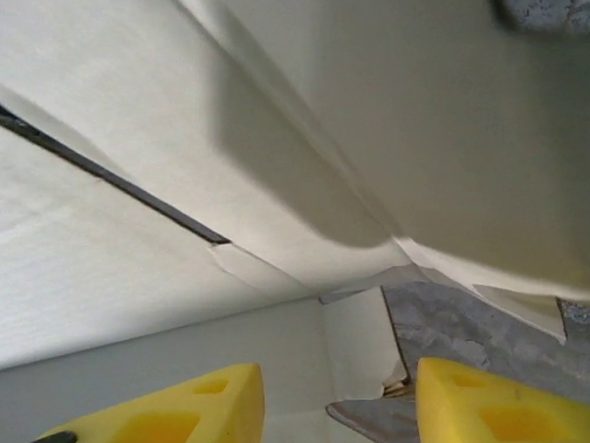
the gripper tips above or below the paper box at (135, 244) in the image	below
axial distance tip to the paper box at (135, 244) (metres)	0.013
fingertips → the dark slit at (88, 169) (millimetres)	62
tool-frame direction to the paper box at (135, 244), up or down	up
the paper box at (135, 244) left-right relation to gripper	left
